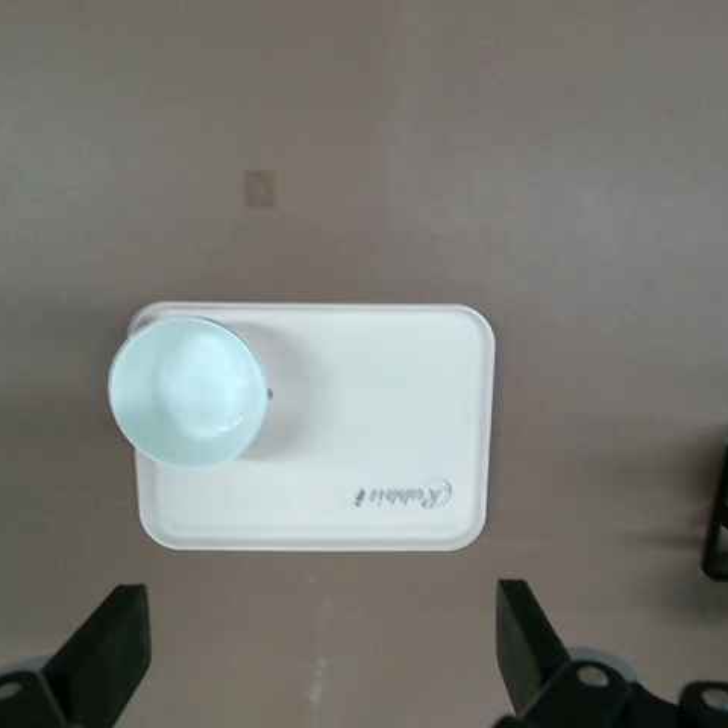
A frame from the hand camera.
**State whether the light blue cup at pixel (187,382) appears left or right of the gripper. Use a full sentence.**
The light blue cup at pixel (187,382) is positioned to the gripper's left.

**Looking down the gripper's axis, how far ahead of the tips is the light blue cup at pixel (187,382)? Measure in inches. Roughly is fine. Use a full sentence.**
Along the gripper's pointing direction, the light blue cup at pixel (187,382) lies ahead of the fingertips by 13 inches.

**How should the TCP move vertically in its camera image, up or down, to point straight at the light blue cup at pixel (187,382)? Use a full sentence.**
Going by the hand-eye camera, the hand must shift toward the light blue cup at pixel (187,382) up.

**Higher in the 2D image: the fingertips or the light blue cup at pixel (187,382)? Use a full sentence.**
In the 2D image, the light blue cup at pixel (187,382) appears higher than the fingertips.

